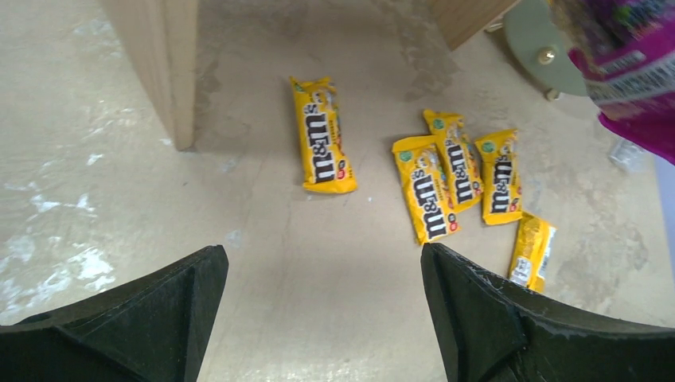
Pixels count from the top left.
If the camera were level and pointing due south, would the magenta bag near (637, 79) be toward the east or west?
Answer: West
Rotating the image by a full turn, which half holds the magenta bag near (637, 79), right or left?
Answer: Right
